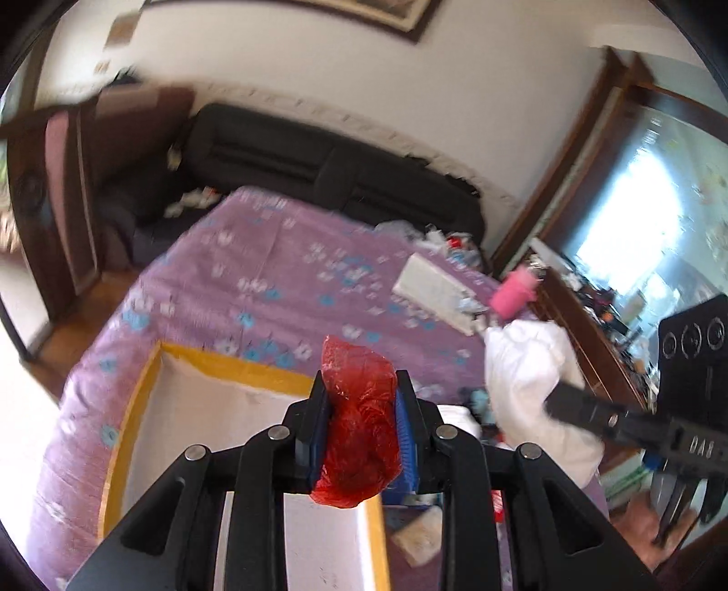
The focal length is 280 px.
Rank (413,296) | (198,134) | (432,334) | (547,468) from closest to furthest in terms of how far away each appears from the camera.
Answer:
(547,468) < (432,334) < (413,296) < (198,134)

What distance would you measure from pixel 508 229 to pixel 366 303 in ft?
6.145

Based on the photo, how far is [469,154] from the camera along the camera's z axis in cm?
152.5

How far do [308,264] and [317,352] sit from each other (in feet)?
0.674

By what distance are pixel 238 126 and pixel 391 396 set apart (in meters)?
1.583

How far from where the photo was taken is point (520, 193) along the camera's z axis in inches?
66.68

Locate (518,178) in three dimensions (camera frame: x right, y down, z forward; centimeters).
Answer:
(110.8, -90.3, 162.1)

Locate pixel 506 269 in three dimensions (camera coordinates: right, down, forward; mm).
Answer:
(960, -239, 1685)

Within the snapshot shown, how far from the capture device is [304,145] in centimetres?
126.9

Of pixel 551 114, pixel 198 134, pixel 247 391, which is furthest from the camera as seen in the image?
pixel 551 114

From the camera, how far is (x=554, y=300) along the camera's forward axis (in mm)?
1156

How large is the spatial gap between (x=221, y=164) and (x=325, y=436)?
59.91 inches

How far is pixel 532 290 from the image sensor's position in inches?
24.43

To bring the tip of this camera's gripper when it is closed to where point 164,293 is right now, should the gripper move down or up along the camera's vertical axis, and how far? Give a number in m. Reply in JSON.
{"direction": "up", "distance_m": 0.050}

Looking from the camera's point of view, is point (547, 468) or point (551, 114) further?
point (551, 114)

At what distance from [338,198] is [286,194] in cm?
27.2

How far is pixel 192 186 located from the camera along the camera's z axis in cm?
117.9

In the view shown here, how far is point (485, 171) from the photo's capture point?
62.79 inches

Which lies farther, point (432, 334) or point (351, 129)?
point (351, 129)

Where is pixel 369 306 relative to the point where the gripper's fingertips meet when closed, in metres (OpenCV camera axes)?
(0.012, -0.033, 0.355)

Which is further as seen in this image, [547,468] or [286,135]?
[286,135]

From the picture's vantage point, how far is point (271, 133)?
1.213 m

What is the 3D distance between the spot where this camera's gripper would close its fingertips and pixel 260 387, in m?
0.191

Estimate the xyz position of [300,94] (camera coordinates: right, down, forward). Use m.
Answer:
(-0.362, -1.221, 1.247)

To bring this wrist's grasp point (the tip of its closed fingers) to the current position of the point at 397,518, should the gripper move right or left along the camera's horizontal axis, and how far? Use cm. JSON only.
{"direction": "right", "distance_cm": 3.8}

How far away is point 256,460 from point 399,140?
69.55 inches

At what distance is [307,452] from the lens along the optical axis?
7.3 centimetres
